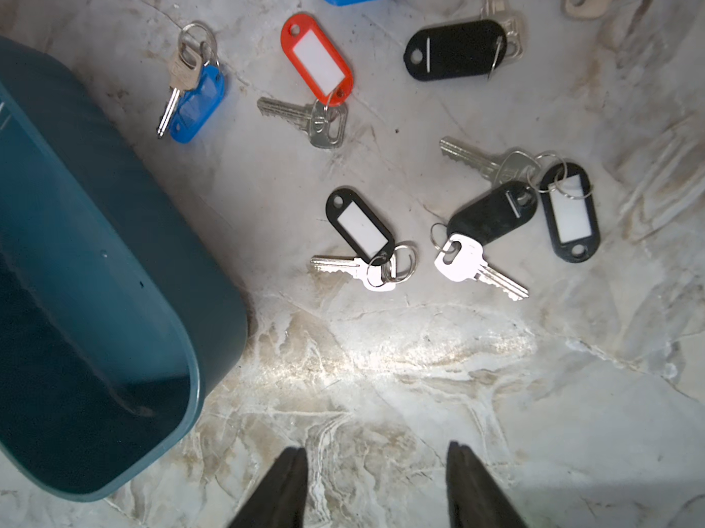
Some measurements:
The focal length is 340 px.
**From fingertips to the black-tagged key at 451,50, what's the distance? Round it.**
roughly 17 cm

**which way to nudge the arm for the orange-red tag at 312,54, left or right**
left

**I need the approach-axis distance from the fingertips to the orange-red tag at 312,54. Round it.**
roughly 14 cm

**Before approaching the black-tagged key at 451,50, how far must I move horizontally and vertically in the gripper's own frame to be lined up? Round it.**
3 cm right, then 10 cm up

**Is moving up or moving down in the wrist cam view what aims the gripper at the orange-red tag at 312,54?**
up

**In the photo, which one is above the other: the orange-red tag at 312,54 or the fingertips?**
the orange-red tag at 312,54

